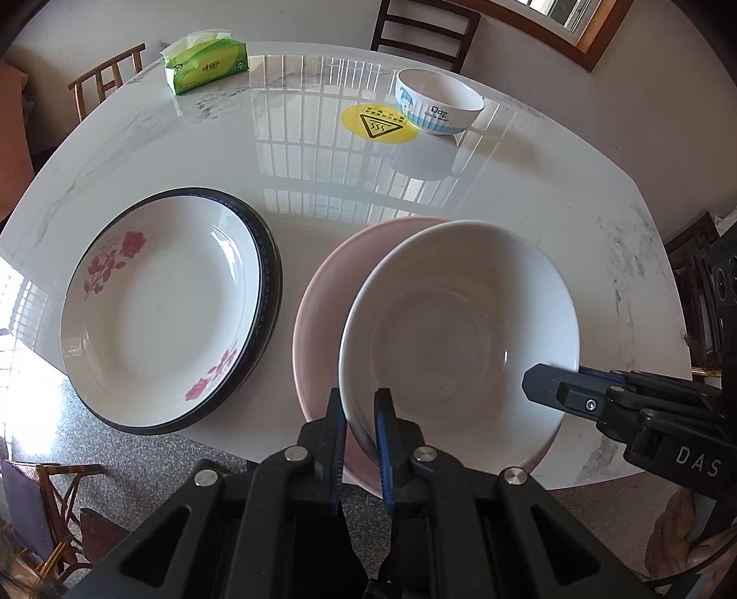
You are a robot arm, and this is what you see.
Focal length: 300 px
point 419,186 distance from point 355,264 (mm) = 188
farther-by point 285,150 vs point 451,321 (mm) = 120
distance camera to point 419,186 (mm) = 282
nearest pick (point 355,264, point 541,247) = point 355,264
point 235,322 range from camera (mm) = 177
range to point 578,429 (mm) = 208
